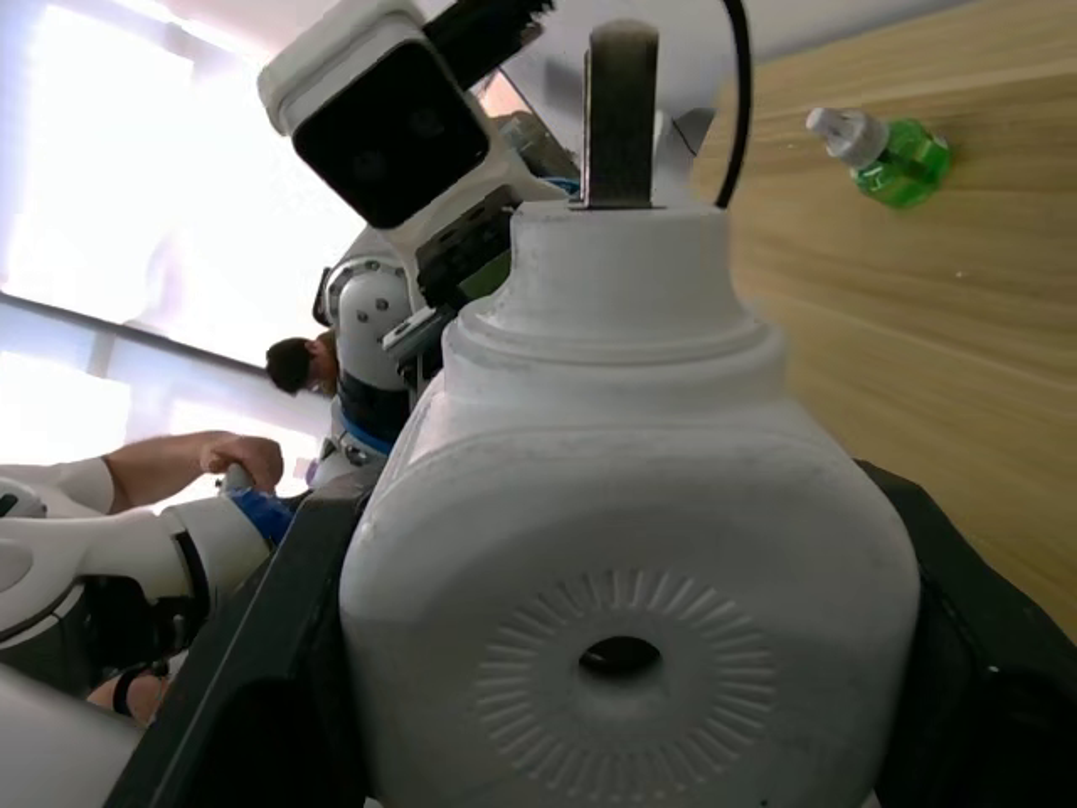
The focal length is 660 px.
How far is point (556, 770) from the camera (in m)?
0.069
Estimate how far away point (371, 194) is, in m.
0.157
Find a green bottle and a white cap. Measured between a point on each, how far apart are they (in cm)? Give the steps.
Green bottle: at (899, 164), depth ≈ 36.3 cm
White cap: at (854, 135), depth ≈ 36.4 cm
Gap in the image plane ≈ 3.0 cm
Depth gap = 36.4 - 36.3 = 0.1 cm
Distance = sqrt(gap in the image plane^2 + depth gap^2) = sqrt(3.0^2 + 0.1^2) = 3.0 cm
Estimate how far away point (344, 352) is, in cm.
29.9
